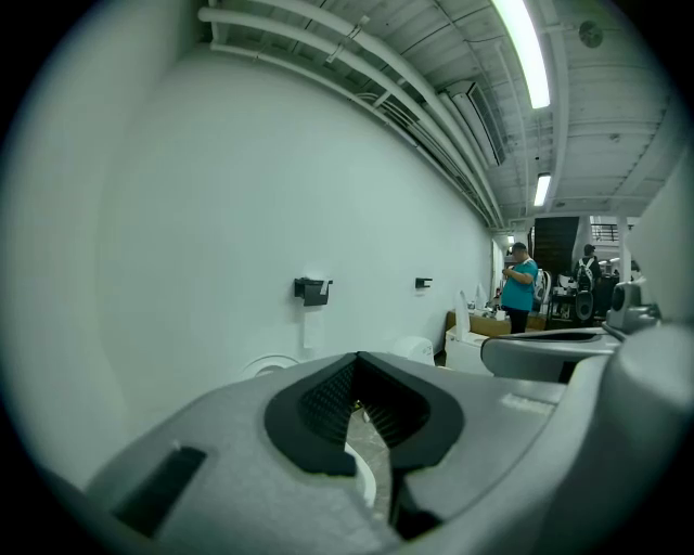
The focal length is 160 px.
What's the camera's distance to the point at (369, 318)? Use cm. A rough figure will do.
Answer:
117 cm
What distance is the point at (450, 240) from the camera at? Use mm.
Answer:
1957 mm
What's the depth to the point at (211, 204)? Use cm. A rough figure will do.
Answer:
60 cm
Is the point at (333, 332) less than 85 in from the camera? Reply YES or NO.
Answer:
YES
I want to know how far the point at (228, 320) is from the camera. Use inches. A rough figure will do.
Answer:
26 in
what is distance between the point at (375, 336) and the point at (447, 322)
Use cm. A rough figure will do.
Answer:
134 cm
